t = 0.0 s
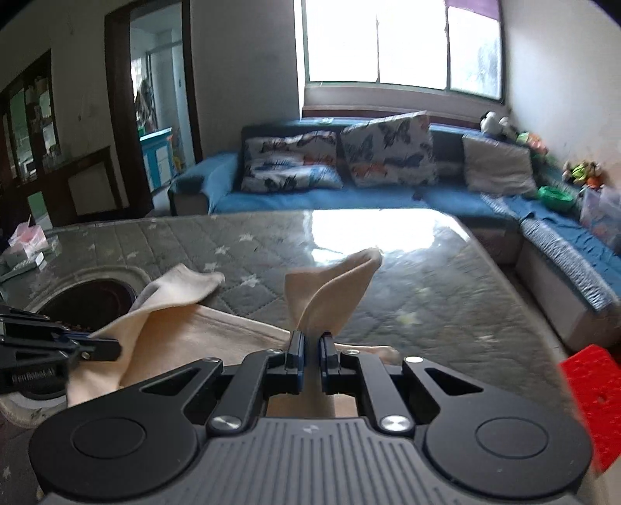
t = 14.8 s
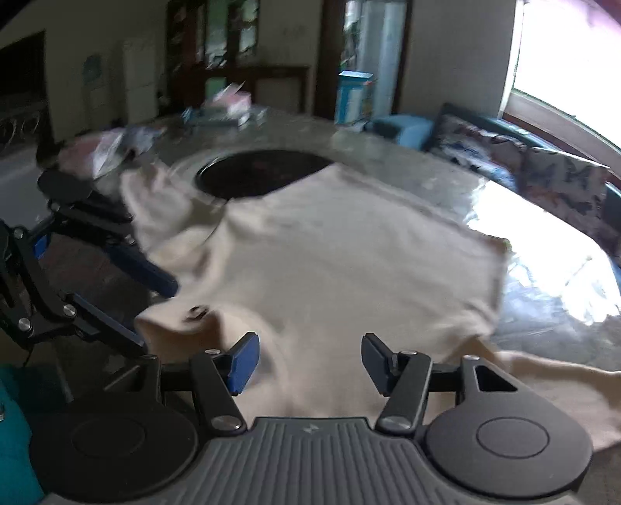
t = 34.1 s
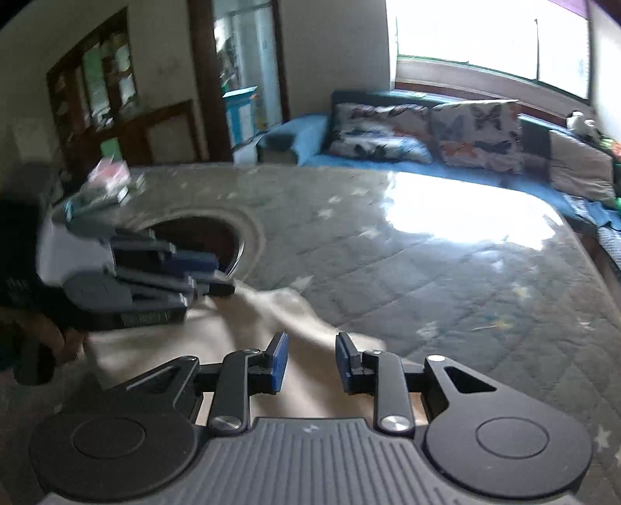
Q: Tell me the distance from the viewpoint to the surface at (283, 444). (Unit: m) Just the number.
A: 0.05
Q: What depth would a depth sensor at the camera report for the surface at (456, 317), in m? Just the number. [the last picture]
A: 0.23
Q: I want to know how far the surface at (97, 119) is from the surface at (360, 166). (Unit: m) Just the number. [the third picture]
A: 4.12
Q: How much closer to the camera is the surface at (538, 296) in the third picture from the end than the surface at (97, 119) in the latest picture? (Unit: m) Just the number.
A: 1.77
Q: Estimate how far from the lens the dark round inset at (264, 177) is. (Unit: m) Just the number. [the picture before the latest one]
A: 0.40
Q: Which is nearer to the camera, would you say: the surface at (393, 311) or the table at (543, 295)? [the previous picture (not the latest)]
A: surface at (393, 311)
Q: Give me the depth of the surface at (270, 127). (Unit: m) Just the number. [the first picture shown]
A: 1.78
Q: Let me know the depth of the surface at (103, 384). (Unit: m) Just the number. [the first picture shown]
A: 0.19
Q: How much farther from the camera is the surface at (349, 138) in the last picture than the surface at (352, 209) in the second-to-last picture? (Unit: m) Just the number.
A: 1.22
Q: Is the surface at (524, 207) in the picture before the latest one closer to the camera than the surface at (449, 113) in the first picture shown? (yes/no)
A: yes
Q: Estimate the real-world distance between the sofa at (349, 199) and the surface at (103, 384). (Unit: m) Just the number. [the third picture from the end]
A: 1.42
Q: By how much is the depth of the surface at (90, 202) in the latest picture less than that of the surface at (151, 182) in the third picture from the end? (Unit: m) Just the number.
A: 2.19
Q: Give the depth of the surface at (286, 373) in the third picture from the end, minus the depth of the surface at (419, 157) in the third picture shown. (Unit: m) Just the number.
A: -1.36
